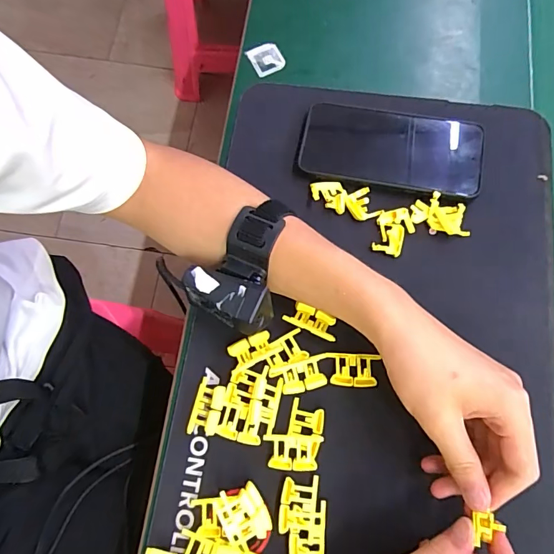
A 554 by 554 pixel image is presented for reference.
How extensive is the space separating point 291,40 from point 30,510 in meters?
0.54

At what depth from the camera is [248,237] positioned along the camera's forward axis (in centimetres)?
30.4

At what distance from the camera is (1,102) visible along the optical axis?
0.743ft

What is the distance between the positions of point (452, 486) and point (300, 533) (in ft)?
0.37

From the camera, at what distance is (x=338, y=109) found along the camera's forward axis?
405 millimetres

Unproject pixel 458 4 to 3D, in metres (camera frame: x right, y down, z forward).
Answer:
(0.199, -0.298, 0.455)

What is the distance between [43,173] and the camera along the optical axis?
0.26 metres

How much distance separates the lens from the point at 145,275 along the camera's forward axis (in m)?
1.14

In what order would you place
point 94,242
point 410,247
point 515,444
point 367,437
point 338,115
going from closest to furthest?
point 515,444 → point 367,437 → point 410,247 → point 338,115 → point 94,242

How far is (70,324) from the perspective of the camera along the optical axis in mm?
458

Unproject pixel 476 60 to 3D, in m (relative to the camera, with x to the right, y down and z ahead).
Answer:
(0.209, -0.227, 0.435)

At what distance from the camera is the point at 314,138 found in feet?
1.29

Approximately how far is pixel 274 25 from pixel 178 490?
1.531 ft

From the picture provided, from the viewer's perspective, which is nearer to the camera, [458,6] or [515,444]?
[515,444]

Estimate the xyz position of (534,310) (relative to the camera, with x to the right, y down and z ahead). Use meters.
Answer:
(0.218, 0.028, 0.351)

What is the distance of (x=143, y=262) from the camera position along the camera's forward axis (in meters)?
1.15

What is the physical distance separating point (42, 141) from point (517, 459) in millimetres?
347

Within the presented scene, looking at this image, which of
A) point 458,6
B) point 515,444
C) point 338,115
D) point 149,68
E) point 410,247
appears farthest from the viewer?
point 149,68

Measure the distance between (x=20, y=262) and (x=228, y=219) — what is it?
0.31 metres

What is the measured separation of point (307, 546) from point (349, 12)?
51.4 cm

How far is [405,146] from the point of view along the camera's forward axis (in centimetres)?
38.7

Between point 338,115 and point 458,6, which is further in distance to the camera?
point 458,6
